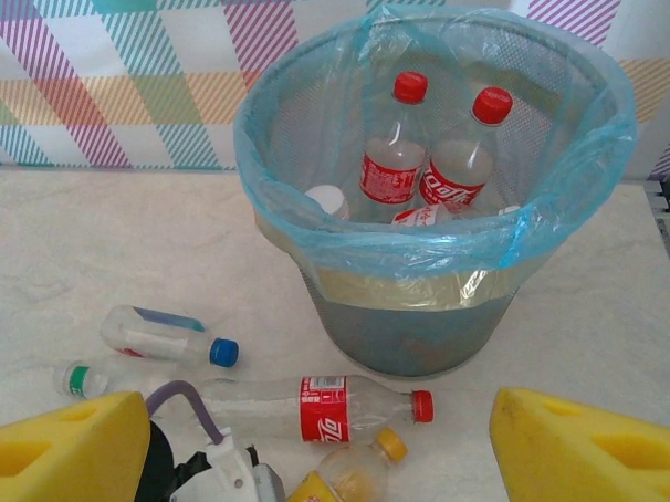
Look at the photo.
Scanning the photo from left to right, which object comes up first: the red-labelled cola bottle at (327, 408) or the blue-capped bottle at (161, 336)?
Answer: the blue-capped bottle
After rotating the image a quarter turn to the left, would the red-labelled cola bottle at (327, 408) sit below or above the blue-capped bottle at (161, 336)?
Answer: above
